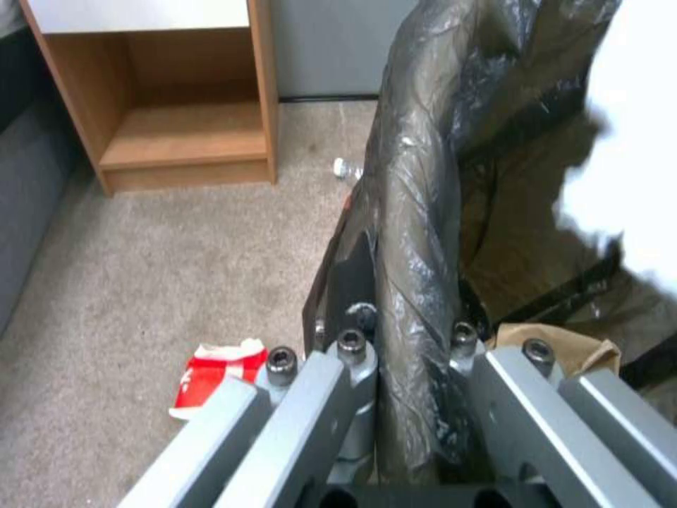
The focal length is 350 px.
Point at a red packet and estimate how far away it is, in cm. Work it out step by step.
Location: (212, 362)
Opposite edges: (178, 391), (261, 343)
Size in pixels = √((261 - 178)² + (391 - 343)²) = 96 px
Real size ≈ 13.1 cm
Distance from the camera = focal length · real size / size in pixels = 350 · 13.1 / 96 = 47.8 cm
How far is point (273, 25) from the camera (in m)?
0.883
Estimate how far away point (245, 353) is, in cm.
50.0
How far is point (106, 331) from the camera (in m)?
0.573
